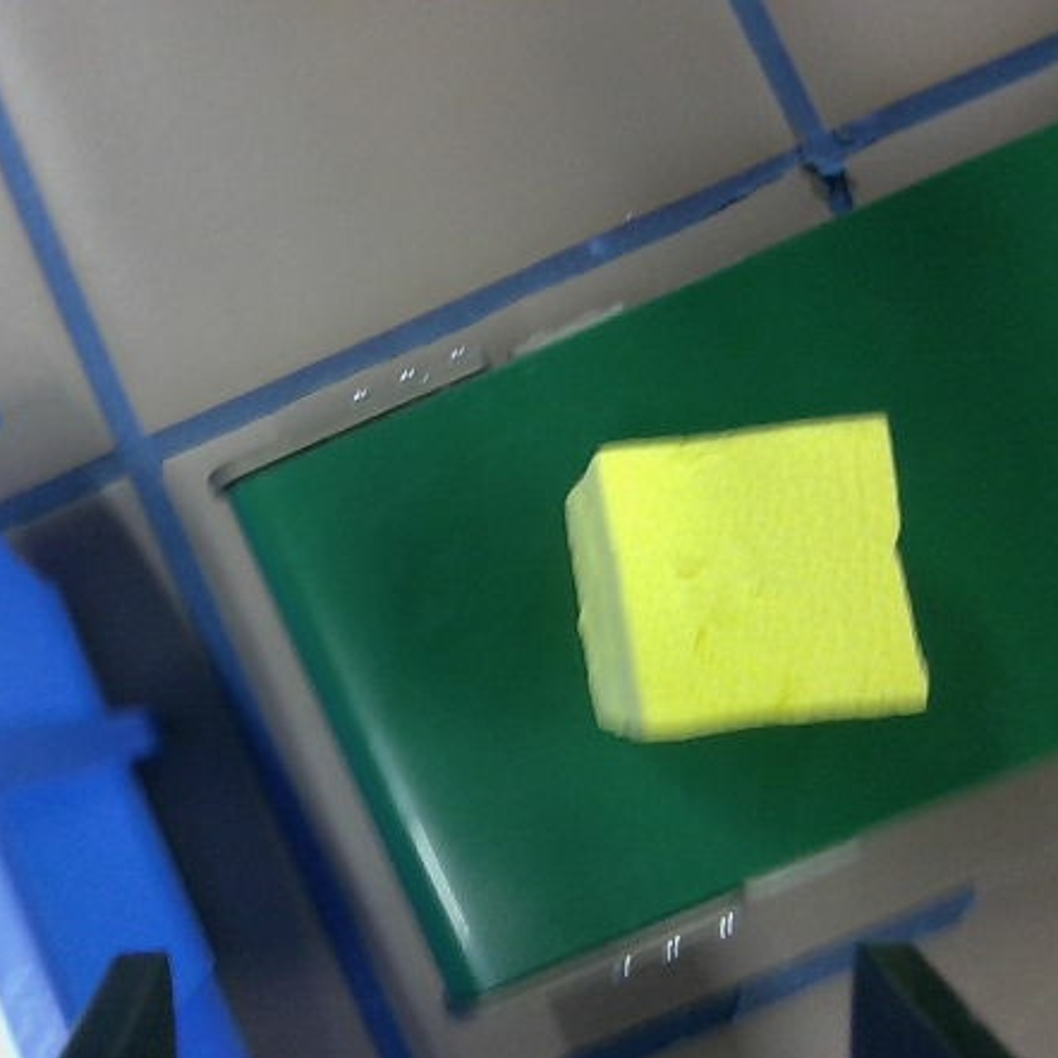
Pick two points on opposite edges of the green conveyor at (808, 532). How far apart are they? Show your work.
Real size ≈ 14.1 cm
Edges: (702, 283), (924, 803)
Size in the image = √((924 - 702)² + (803 - 283)²) = 565 px
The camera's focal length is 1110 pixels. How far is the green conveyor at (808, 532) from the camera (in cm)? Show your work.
Distance from the camera = focal length × real size / size in the image = 1110 × 14.1 / 565 = 27.7 cm
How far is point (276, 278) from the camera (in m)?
0.364
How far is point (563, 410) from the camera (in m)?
0.284
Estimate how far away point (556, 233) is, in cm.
35.9
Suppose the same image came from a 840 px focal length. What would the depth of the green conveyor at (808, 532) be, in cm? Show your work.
Distance from the camera = focal length × real size / size in the image = 840 × 14.1 / 565 = 21.0 cm
